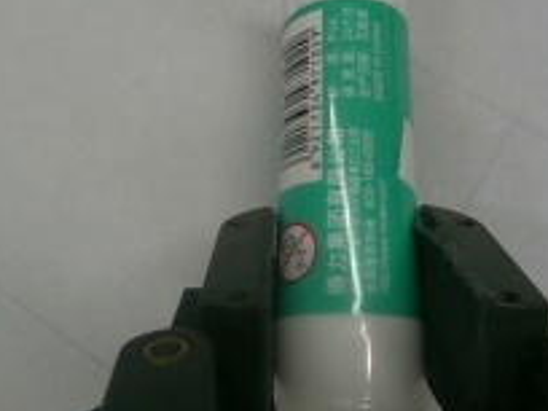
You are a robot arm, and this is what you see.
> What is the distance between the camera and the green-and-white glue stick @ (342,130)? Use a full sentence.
From the look of it, the green-and-white glue stick @ (342,130) is 0.090 m from the camera.
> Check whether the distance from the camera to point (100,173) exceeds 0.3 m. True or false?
false
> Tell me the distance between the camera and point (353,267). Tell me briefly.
In camera coordinates, point (353,267) has a depth of 0.084 m.
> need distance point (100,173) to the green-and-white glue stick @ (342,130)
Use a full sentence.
Between point (100,173) and the green-and-white glue stick @ (342,130), the distance is 0.064 m.
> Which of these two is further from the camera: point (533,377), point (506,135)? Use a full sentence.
Between point (506,135) and point (533,377), the one that lies farther from the camera is point (506,135).
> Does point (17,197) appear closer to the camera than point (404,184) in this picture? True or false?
false
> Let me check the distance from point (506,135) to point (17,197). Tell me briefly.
Point (506,135) and point (17,197) are 0.109 m apart.
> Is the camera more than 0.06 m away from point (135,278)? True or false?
true
